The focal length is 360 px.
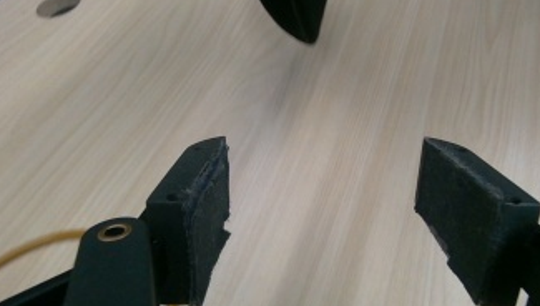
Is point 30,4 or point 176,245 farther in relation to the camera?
point 30,4

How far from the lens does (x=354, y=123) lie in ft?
0.889

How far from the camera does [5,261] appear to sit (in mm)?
247

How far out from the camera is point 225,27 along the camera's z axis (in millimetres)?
356

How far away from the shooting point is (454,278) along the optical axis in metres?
0.202

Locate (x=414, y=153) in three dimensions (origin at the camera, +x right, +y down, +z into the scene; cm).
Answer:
(10.3, 0.1, 25.0)

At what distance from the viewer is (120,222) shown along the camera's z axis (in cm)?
7.3

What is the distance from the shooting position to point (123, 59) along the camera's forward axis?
0.348 metres

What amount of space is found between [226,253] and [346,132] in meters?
0.121

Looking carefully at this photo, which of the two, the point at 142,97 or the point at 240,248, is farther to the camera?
the point at 142,97

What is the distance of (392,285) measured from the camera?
0.205m

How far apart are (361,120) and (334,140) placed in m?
0.028

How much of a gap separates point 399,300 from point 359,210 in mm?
57

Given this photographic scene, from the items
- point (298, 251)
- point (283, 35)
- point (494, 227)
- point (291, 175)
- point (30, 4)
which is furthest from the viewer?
point (30, 4)

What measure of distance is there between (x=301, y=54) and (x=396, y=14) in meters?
0.104

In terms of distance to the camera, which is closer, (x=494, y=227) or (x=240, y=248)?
(x=494, y=227)

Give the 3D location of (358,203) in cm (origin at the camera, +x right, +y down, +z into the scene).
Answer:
(5.8, 3.3, 23.5)

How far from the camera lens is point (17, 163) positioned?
29.3cm

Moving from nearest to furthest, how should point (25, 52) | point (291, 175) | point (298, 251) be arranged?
point (298, 251) → point (291, 175) → point (25, 52)

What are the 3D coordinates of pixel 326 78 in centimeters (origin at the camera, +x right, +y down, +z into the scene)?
(4.8, -6.2, 30.0)

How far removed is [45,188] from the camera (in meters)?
0.276

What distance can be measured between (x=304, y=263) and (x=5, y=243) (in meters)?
0.202

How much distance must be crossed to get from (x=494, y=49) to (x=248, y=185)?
23.9 centimetres
